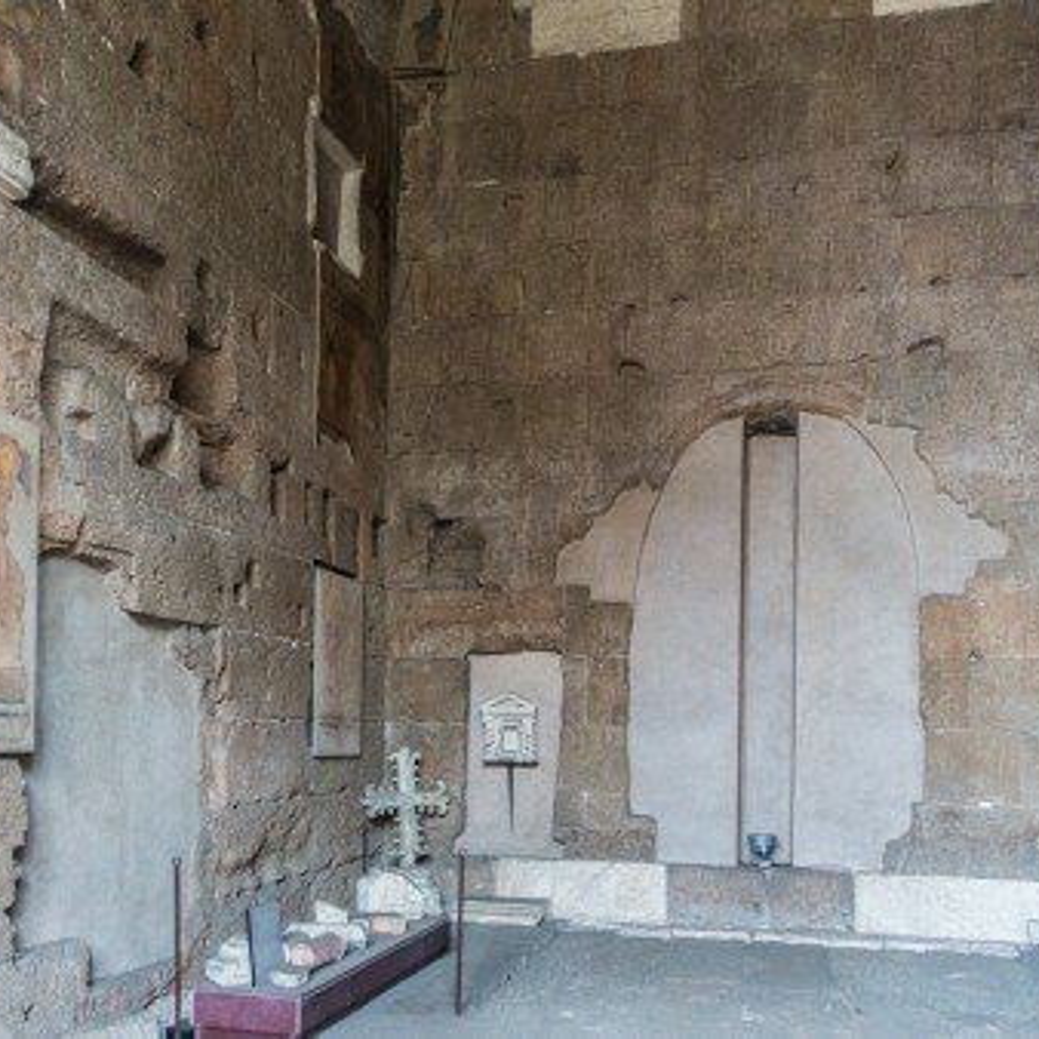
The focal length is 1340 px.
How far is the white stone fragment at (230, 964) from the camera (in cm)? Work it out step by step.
Opposite edges: (233, 935), (233, 987)
True span ≈ 20.0 cm
Span in the image = 987 - 935 = 52 px
Depth = focal length × true span / span in the image = 1340 × 20.0 / 52 = 515.4 cm
